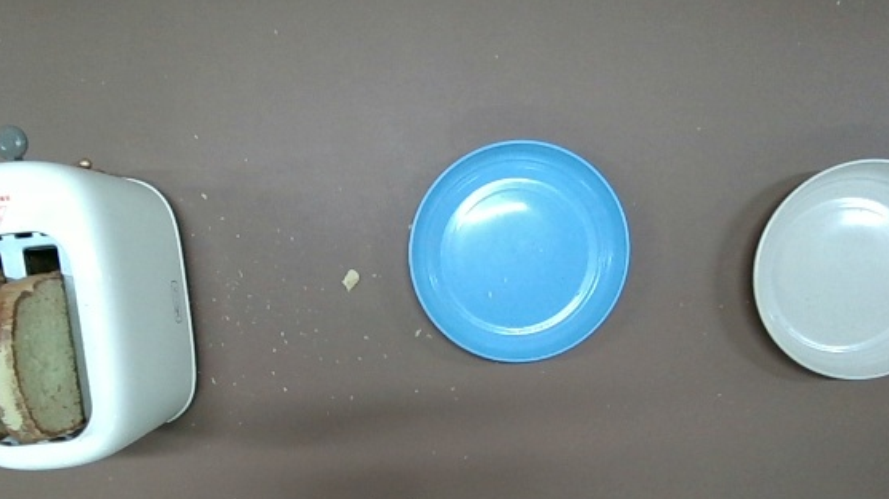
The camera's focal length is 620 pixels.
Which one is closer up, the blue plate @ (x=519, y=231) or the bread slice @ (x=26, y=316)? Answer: Closer: the bread slice
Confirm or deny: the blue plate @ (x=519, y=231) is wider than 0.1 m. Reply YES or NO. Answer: YES.
